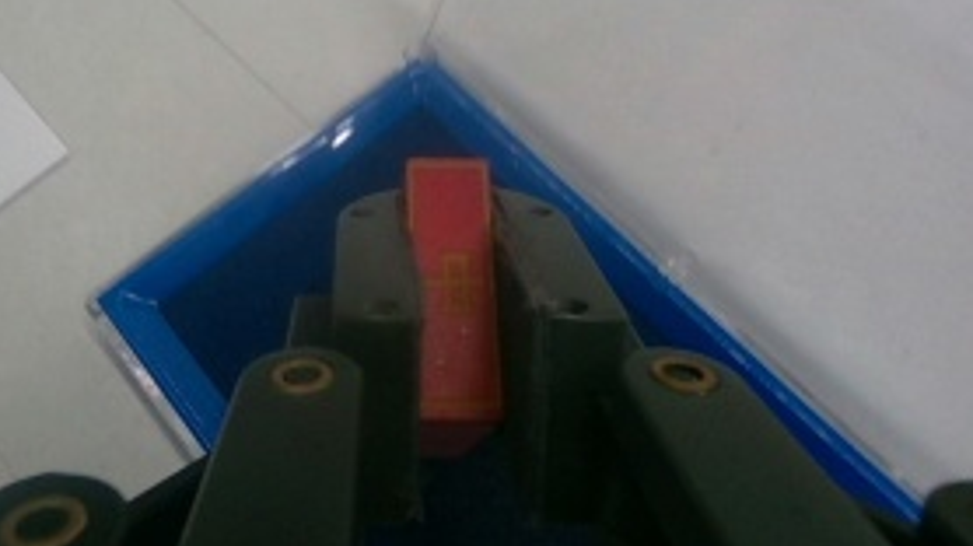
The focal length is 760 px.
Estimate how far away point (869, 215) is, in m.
0.16
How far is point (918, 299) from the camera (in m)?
0.15
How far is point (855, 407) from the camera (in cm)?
14.3
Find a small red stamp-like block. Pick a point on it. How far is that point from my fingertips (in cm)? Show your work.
Where the fingertips would meet: at (436, 257), depth ≈ 11.2 cm
Small red stamp-like block: at (446, 187), depth ≈ 10.6 cm
Forward = object depth − fingertip depth = 10.6 − 11.2 = -0.6 cm
Right of the fingertips ≈ 0.1 cm
Down from the fingertips ≈ -1.0 cm
Total distance = √(forward² + right² + down²) = √((-0.6)² + 0.1² + (-1.0)²) = 1.2 cm
